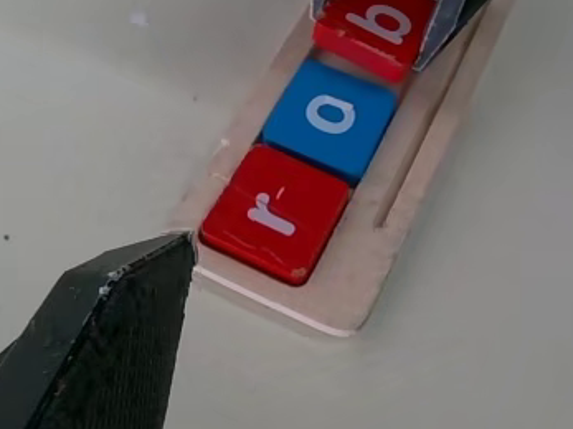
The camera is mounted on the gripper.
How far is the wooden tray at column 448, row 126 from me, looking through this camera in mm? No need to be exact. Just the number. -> 193
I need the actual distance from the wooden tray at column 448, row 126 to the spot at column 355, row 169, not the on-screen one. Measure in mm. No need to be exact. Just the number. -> 34
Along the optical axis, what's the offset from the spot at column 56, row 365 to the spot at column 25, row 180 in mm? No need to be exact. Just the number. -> 125
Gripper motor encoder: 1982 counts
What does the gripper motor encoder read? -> The gripper motor encoder reads 1982 counts.
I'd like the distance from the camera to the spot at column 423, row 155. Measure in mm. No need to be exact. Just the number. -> 188
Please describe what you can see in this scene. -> A light wooden tray with a groove along one side lies on a pale surface. Three lettered tiles sit in a row along it: a red one with an r, a blue one with a rounded letter, and another red one with a b. Dark parts that look like gripper fingers show at the lower left and the top.
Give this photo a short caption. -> Red and blue letter tiles lined up on a wooden tray, seen from a robot's gripper.
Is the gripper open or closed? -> It looks open, with a wide gap between the dark part at the lower left and the one at the top right.
